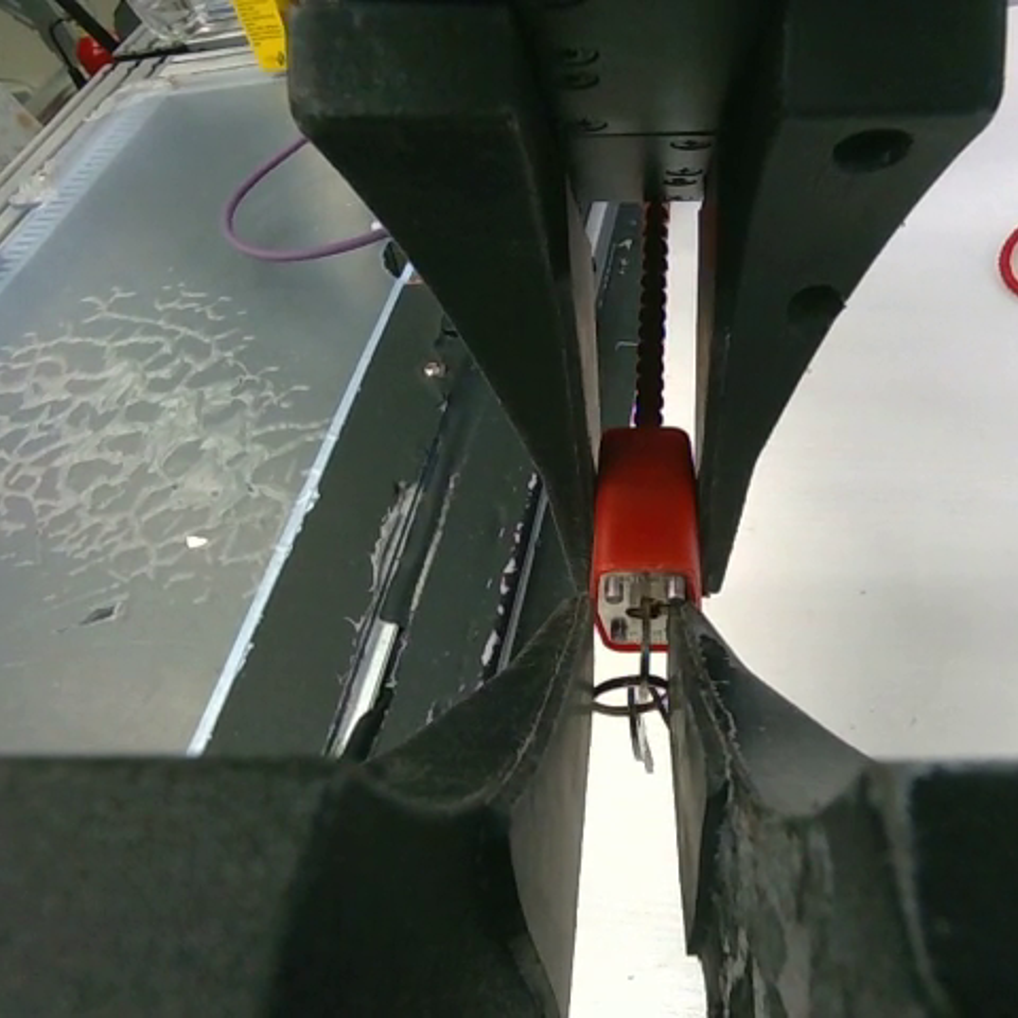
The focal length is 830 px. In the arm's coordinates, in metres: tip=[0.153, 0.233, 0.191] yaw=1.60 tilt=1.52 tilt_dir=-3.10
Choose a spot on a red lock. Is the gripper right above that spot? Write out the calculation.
Red lock: pixel (643, 560)
Spot straight below the gripper: (631, 622)
Offset right in the image ≈ 0.005 m
Offset up in the image ≈ 0.002 m
Image right, in the arm's axes = (cos(yaw), sin(yaw)) = (cos(1.60), sin(1.60)) = (-0.029, 1.000)
Image up, in the arm's axes = (-sin(yaw), cos(yaw)) = (-1.000, -0.029)
Move = offset right · image right + offset up · image up = 0.005 · (-0.029, 1.000) + 0.002 · (-1.000, -0.029) = (-0.002, 0.005) m
Goal = tip + move = (0.153, 0.233) + (-0.002, 0.005) = (0.151, 0.238) m
Distance to move = √((-0.002)² + 0.005²) = 0.005 m
Lined up (within 0.02 m)? 0.005 < 0.02, so yes
